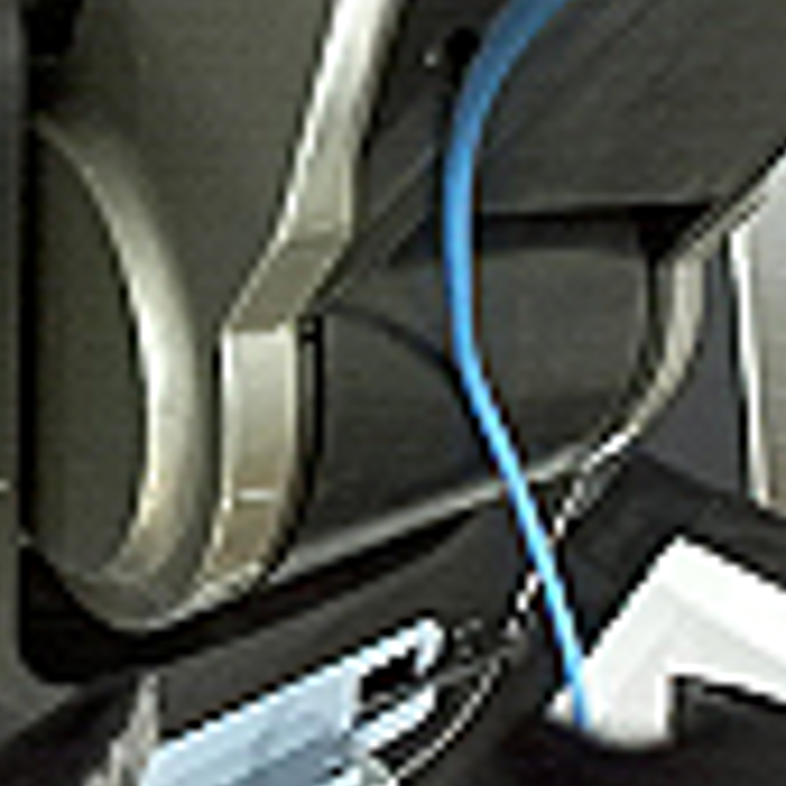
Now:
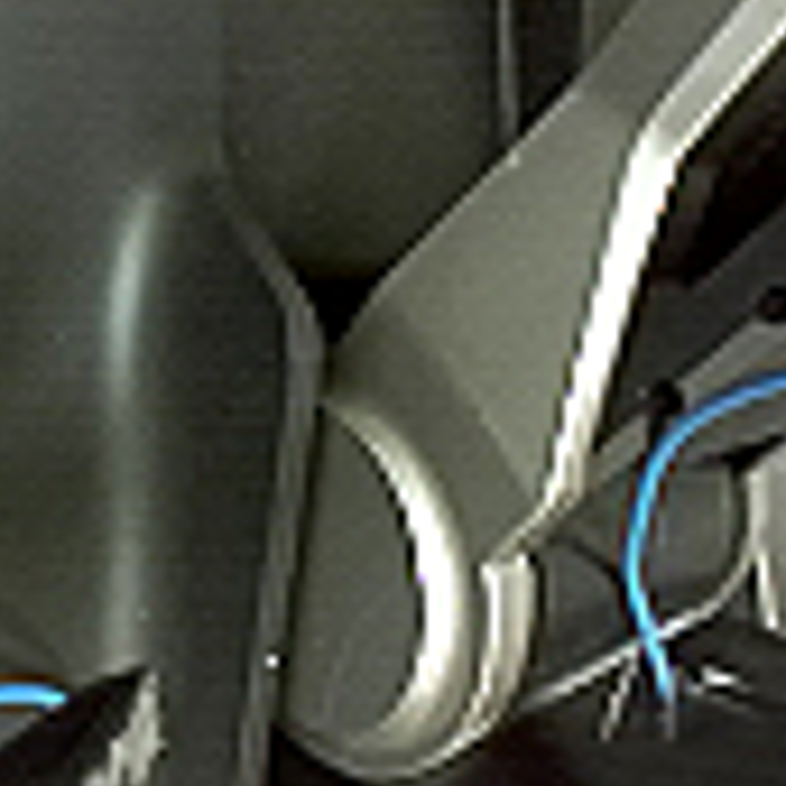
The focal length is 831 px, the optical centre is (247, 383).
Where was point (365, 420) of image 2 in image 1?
[86, 148]
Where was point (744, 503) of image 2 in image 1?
[660, 302]
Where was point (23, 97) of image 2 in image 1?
out of view
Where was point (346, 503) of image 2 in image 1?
[71, 280]
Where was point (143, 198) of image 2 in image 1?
out of view
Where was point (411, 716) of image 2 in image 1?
[144, 556]
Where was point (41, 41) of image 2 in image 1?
out of view
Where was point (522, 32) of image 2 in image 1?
out of view
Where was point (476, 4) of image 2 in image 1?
out of view
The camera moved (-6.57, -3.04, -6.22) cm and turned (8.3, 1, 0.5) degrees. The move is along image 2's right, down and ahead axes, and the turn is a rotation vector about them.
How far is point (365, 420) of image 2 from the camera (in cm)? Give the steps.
Match in image 1: (86, 148)
Lens distortion: small
Corrected for the turn = (86, 148) rotated by (-8.3, -1, -0.5) degrees = (74, 275)
Shift in x = 74 - 365 = -291 px
Pixels from centre = 74 - 247 = -173 px
Depth = (focal length × move right - pixels from centre × move ahead) / shift = (831 × (-6.57) - (-173) × (-6.22)) / (-291) = (-5459.67 - 1076.06) / (-291) = -6535.73 / (-291) = 22.5 cm
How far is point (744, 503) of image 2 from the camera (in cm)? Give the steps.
Match in image 1: (660, 302)
Lens distortion: small
Corrected for the turn = (660, 302) rotated by (-8.3, -1, -0.5) degrees = (640, 419)
Shift in x = 640 - 744 = -104 px
Pixels from centre = 640 - 247 = 393 px
Depth = (focal length × move right - pixels from centre × move ahead) / shift = (831 × (-6.57) - 393 × (-6.22)) / (-104) = (-5459.67 - (-2444.46)) / (-104) = -3015.21 / (-104) = 29.0 cm
